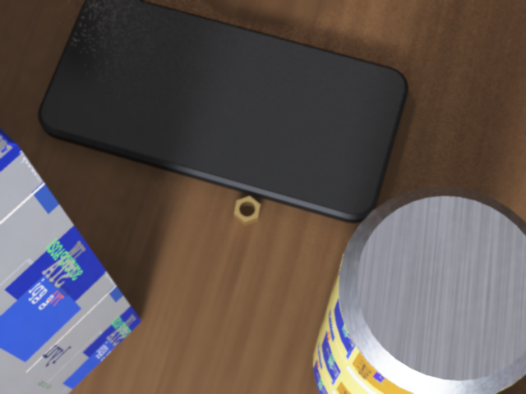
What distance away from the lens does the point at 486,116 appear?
37.3 centimetres

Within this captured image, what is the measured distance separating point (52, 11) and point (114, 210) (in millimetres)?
97

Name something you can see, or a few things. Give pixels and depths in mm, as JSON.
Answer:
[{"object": "phone", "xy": [227, 106], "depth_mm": 366}]

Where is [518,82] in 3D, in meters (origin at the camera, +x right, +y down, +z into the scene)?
(0.108, -0.048, 0.378)

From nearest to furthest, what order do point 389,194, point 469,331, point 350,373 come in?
point 469,331 < point 350,373 < point 389,194

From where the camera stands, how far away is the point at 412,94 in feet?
1.24

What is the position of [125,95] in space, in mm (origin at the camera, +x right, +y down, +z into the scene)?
(-56, -42, 368)

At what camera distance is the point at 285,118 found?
14.35 inches

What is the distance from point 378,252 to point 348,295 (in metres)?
0.01

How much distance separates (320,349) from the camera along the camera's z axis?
0.29m

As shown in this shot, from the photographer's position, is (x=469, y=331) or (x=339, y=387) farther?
(x=339, y=387)

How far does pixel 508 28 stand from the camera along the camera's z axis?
1.268 ft

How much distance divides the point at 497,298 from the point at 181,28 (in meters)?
0.21

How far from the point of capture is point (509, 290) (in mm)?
213

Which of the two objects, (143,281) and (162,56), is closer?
(143,281)

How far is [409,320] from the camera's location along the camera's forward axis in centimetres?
21.1

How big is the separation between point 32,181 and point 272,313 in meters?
0.17

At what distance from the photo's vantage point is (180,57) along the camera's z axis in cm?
37.4
